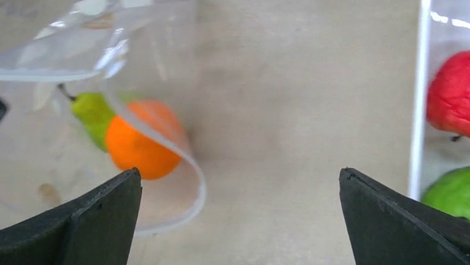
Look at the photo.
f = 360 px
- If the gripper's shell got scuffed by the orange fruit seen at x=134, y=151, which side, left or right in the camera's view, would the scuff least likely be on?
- right
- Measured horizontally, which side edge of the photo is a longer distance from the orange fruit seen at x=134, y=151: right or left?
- right
